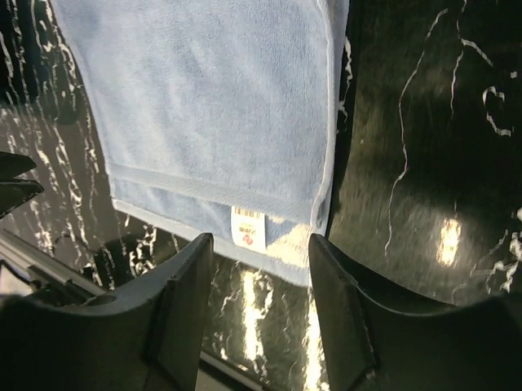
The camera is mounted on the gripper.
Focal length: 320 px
What advance is still needed to bring the fingertips level with the small white label, in millimeters?
Answer:
61 mm.
What advance is still needed to bring the fingertips level with the towel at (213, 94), in millimeters?
Answer:
117 mm.
Where does the small white label sit, left or right, with respect to the gripper?
Answer:
Left.
Sideways move to line up with the towel, please. (in millimeters)
Answer:
Left by 33 mm.
